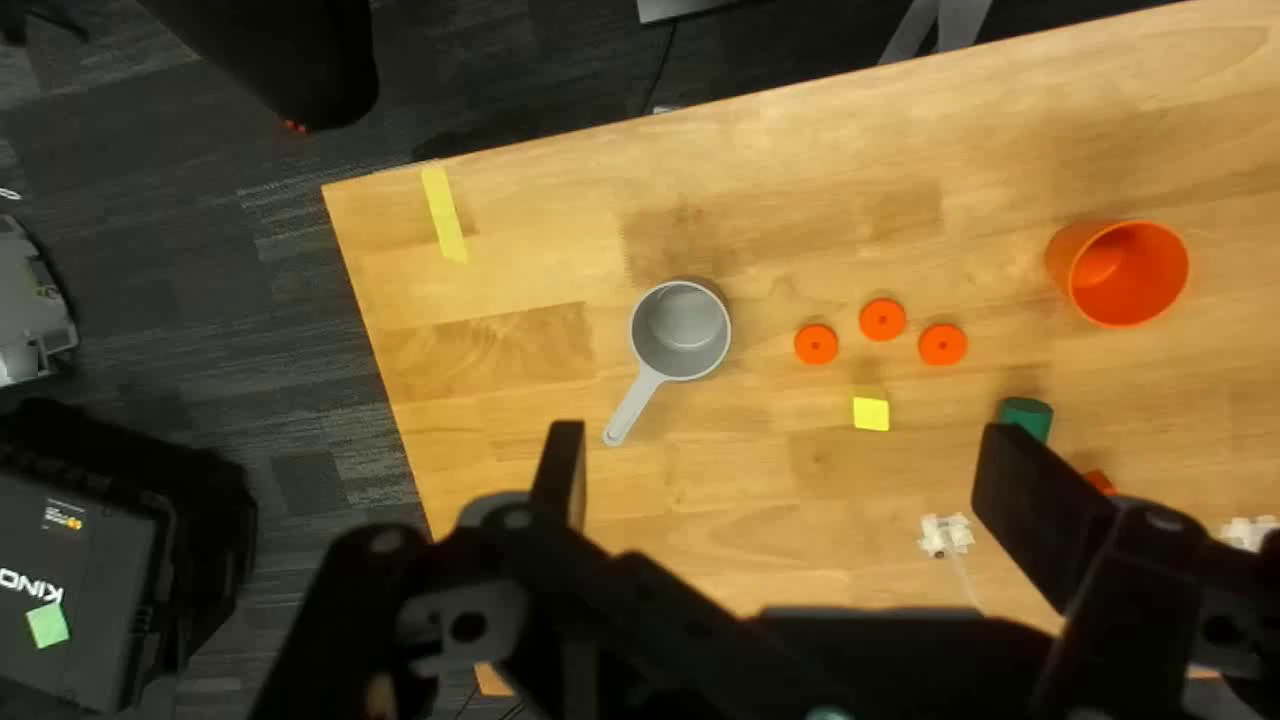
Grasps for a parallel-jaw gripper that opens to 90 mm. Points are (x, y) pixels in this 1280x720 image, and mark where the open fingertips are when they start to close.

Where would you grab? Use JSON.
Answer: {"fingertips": [[839, 403], [896, 401]]}

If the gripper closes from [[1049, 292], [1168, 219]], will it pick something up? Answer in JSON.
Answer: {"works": true}

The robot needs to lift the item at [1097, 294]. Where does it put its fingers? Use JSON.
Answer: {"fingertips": [[1076, 321], [1155, 213]]}

